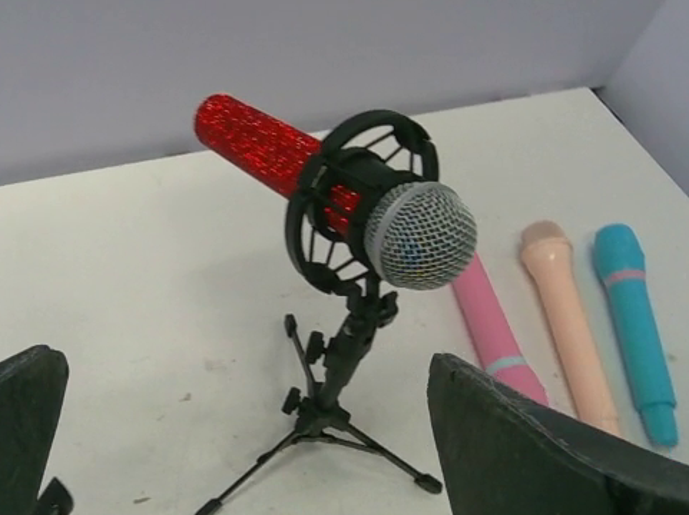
Operator: Tell me if the stand at x=315, y=406 is up or down from the microphone at x=400, y=219 in this photo. Return JSON.
Robot: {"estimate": "down"}
Operator: As seen in the frame, on which horizontal side of the fingertips is the microphone at x=400, y=219? Return JSON.
Robot: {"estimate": "right"}
Operator: How does the stand at x=315, y=406 compare with the microphone at x=400, y=219 in distance from the camera? Answer farther or closer. Return JSON.
Robot: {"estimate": "farther"}
Operator: Seen in this image, does the stand at x=315, y=406 lie left or right of the gripper? Return JSON.
Robot: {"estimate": "right"}
